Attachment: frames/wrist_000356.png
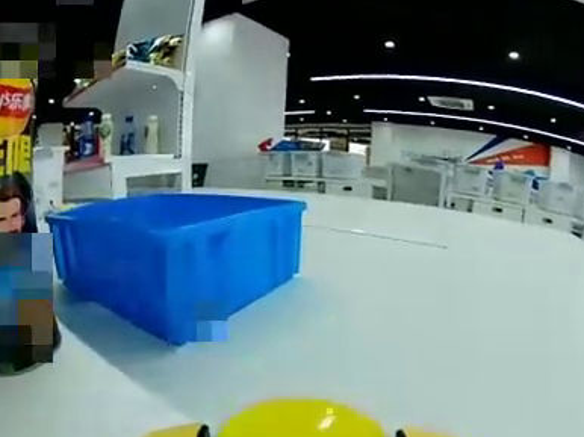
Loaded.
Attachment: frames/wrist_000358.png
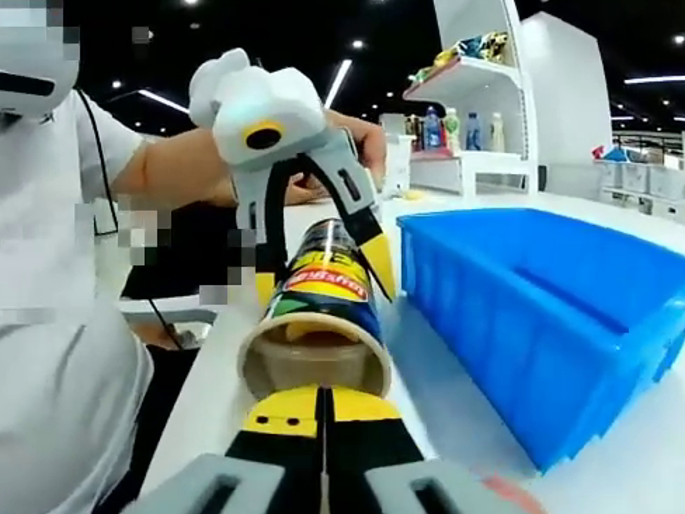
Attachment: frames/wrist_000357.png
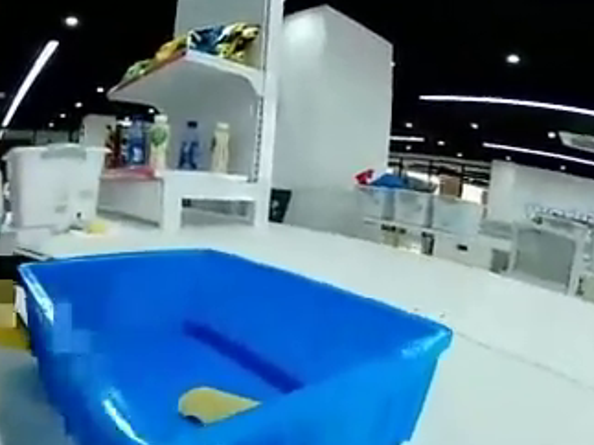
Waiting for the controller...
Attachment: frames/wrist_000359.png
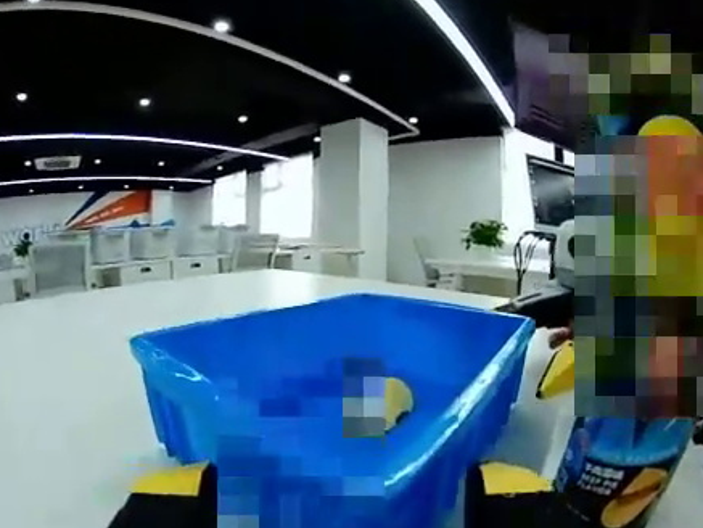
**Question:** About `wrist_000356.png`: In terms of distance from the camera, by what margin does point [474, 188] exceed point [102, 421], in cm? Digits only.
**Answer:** 195.7

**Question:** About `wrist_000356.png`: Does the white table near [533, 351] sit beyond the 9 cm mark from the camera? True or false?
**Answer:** true

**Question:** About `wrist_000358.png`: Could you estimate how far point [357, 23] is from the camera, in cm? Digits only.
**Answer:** 289.5

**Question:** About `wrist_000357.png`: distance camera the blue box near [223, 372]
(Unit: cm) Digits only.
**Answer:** 25.3

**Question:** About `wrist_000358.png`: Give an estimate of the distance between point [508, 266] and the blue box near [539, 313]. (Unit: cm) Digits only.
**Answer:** 22.2

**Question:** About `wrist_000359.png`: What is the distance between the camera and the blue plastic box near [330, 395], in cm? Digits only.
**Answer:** 26.0

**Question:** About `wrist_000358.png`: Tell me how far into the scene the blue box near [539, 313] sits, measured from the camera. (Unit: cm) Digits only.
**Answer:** 9.1

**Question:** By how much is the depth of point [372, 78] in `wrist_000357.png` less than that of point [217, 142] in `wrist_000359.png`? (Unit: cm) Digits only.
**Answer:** 175.6

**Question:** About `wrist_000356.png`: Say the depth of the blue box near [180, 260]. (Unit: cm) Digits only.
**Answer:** 16.9

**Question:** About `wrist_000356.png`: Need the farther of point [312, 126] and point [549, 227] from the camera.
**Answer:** point [312, 126]

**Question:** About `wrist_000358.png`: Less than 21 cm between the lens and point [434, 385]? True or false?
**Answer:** true

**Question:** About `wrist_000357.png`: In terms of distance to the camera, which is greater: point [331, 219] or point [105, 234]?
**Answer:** point [331, 219]

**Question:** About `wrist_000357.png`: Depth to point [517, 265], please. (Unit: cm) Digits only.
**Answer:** 202.0

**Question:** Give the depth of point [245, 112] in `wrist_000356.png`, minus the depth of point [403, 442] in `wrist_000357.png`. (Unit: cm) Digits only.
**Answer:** 290.6

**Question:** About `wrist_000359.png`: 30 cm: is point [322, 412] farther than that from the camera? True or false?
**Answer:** false

